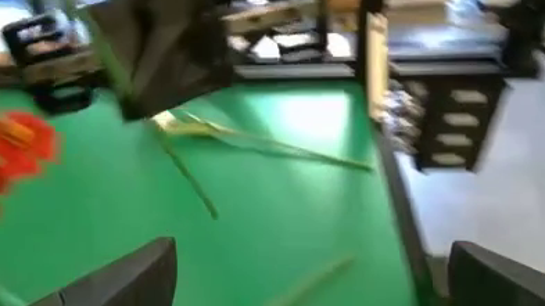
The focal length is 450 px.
Q1. At what distance from the camera does the spot at (468,157) appear?
A: 660.2 centimetres B: 87.5 centimetres C: 336.5 centimetres D: 171.6 centimetres
A1. B

Q2. What's the extra depth of the spot at (176,237) beyond the spot at (230,32)?
A: 38.8 centimetres B: 16.6 centimetres C: 25.4 centimetres
A2. C

Q3. How much distance separates the camera from the spot at (172,184)?
A: 57.6 centimetres B: 41.1 centimetres
A3. A

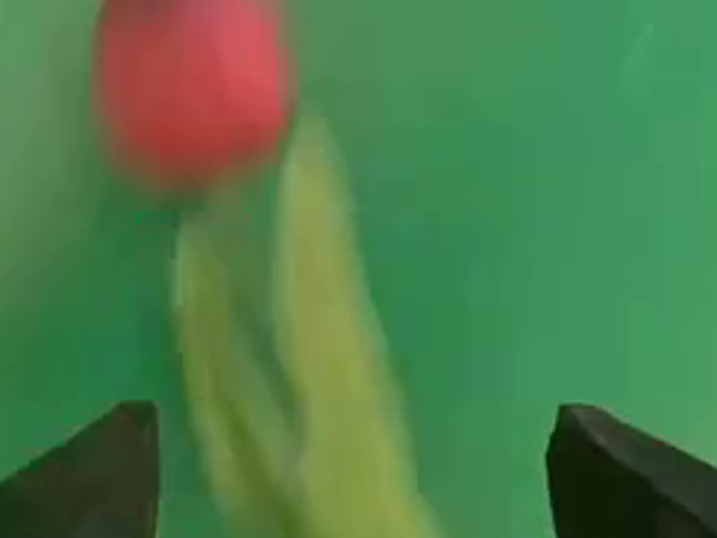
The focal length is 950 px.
Q4. At what distance from the camera does the spot at (239,527) appear?
A: 18.6 centimetres B: 7.7 centimetres C: 12.0 centimetres
A4. A

Q5. How much distance separates the camera from the spot at (542,480)?
A: 16.3 centimetres B: 29.5 centimetres C: 53.3 centimetres D: 9.0 centimetres
A5. D

